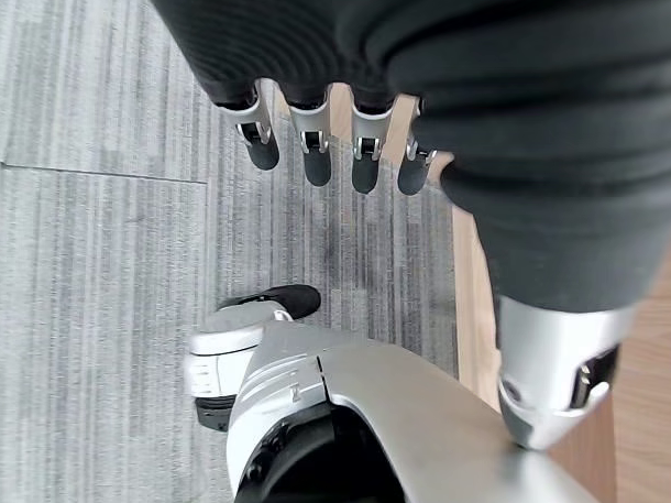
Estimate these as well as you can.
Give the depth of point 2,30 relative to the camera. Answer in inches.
22.5in

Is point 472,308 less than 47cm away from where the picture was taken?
no

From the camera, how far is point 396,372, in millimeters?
141mm

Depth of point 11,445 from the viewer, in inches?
19.4in

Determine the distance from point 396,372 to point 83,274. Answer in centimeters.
59.2cm

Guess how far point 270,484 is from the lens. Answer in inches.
4.5in

